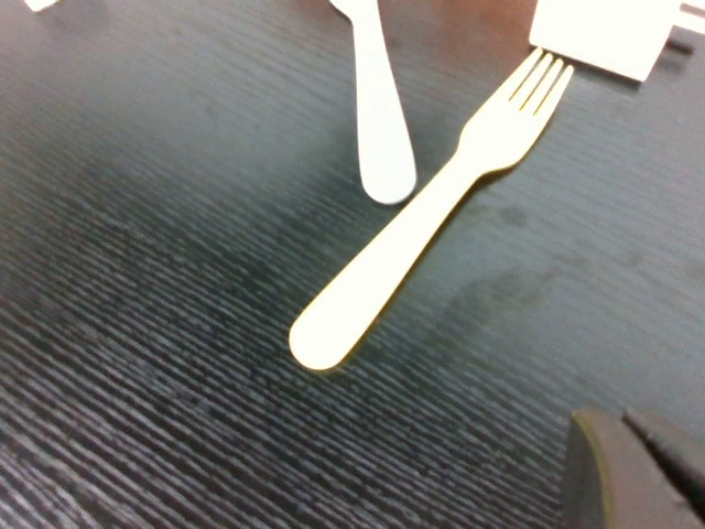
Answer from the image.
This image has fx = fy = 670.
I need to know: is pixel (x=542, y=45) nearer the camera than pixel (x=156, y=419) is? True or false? false
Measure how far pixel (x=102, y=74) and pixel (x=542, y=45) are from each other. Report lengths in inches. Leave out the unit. 8
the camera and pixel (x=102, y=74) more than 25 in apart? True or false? false
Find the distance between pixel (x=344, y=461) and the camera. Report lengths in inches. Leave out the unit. 10
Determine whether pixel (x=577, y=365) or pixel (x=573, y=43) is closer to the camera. pixel (x=577, y=365)
